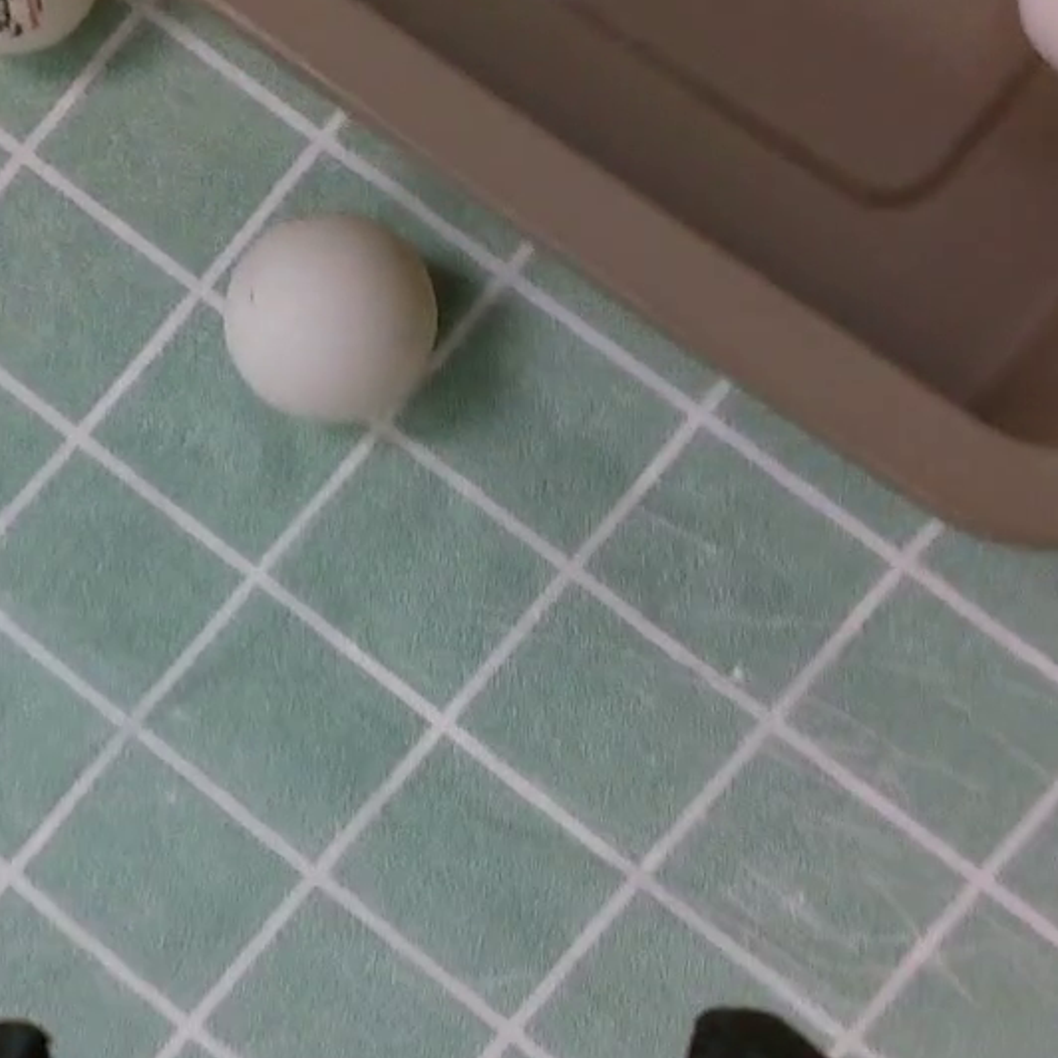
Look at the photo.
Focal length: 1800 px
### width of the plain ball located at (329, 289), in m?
0.039 m.

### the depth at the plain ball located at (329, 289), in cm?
32.2 cm.

